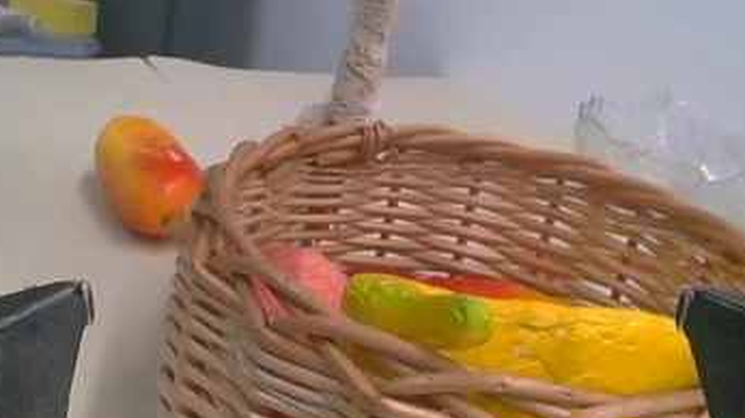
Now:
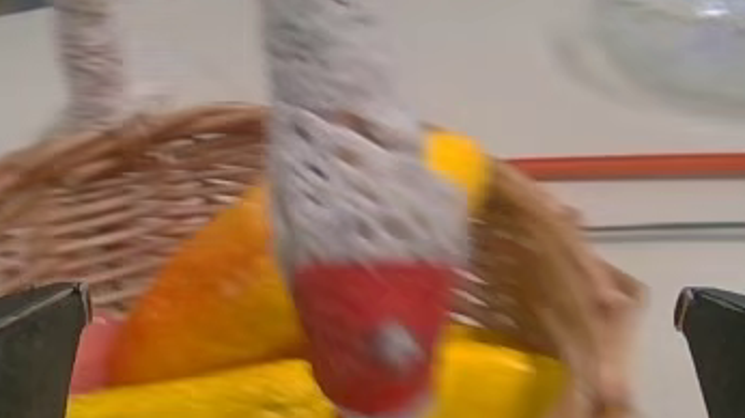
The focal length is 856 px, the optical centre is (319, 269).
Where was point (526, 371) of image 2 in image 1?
hidden
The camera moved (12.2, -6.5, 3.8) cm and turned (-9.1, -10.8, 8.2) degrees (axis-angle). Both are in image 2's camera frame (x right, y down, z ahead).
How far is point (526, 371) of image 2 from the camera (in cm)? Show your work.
Same point in image 1: hidden, so can't triangulate
Depth by eye ≈ 21.0 cm
